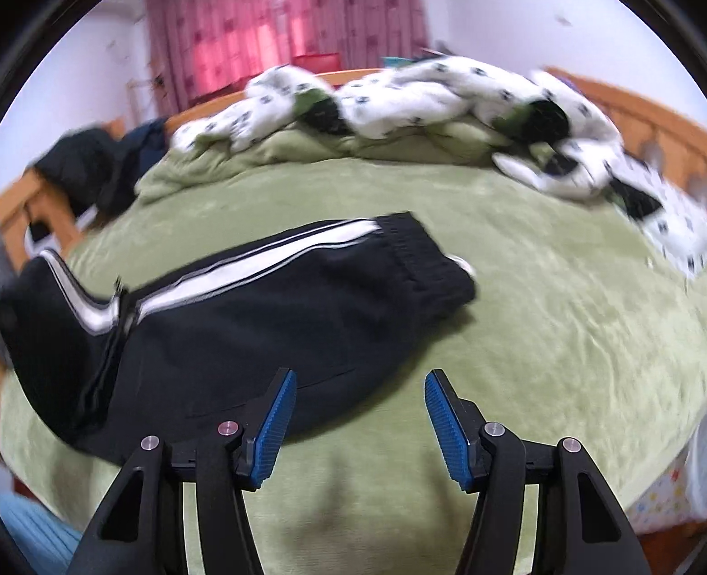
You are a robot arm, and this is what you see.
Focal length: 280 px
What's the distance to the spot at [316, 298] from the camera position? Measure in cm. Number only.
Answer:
26
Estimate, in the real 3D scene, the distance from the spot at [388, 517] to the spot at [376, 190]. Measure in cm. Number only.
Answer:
49
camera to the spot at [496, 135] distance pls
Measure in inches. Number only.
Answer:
20
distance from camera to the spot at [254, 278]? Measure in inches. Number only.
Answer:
12
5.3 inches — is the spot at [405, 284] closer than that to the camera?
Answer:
No.
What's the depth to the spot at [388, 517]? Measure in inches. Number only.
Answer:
5
